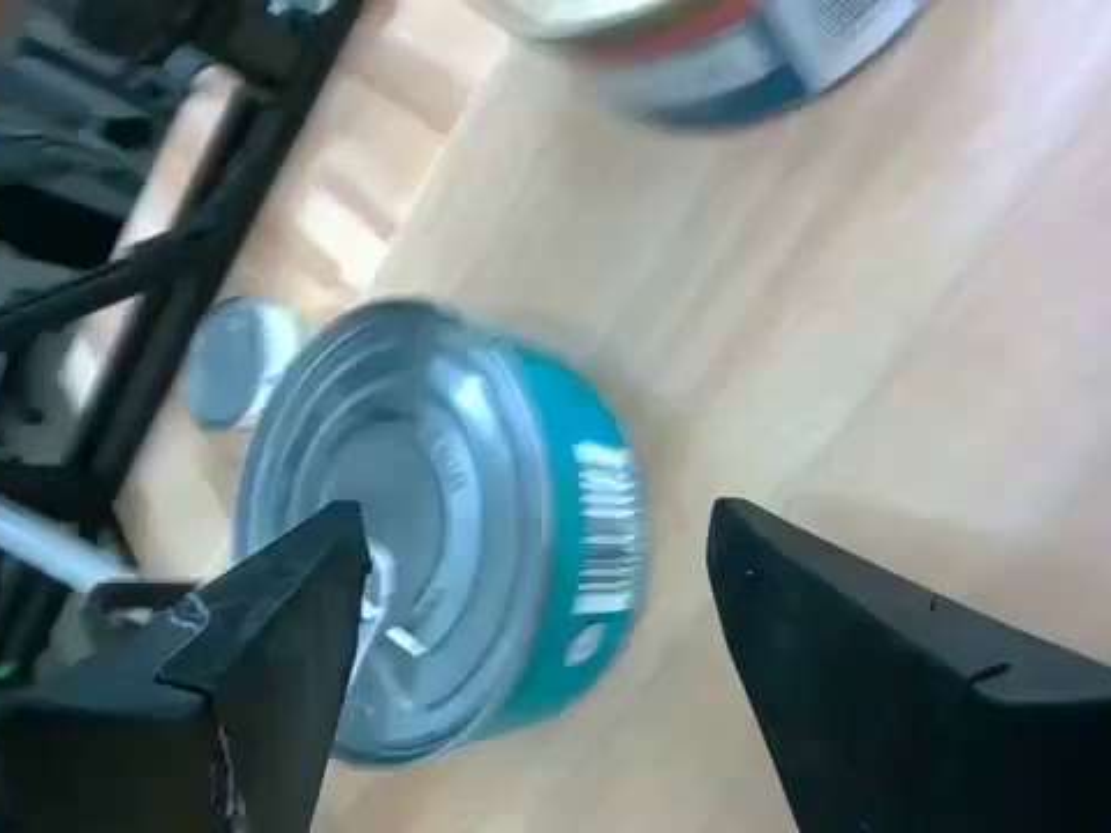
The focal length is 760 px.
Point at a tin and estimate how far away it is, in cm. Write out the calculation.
Location: (431, 424)
Edge pixels: (345, 315), (540, 720)
Size in the image = sqrt((540 - 345)^2 + (720 - 315)^2) = 449 px
Real size ≈ 8.8 cm
Distance = focal length * real size / size in the image = 760 * 8.8 / 449 = 14.9 cm
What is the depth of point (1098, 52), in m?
0.107
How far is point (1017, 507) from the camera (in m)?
0.104
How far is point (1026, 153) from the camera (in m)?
0.111
